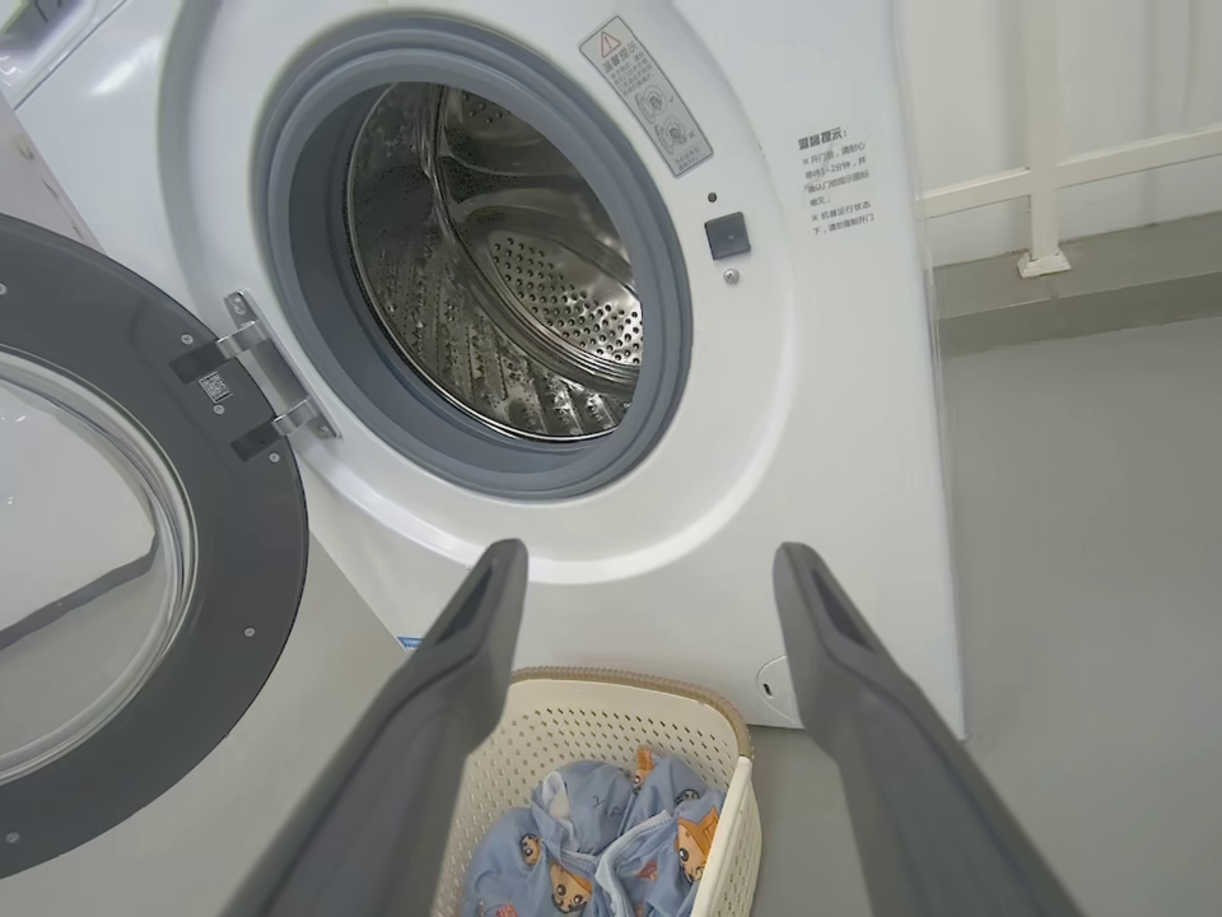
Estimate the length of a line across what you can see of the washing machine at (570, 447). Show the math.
Actual span ≈ 59.6 cm
Edges: (10, 447), (940, 447)
Span in the image = 940 - 10 = 930 px
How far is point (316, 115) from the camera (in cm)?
37.8
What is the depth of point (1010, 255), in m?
1.05
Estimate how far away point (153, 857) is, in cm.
71.5
